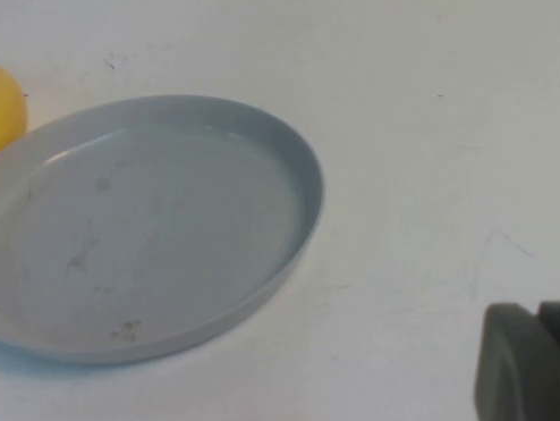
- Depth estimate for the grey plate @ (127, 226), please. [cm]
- 34.1 centimetres
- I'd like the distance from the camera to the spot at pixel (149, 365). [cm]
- 27.7 centimetres
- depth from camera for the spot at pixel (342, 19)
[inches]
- 19.5 inches
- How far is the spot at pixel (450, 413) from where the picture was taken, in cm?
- 25.4 centimetres
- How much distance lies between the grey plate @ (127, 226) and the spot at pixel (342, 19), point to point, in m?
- 0.245 metres
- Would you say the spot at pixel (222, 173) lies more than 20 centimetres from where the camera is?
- yes
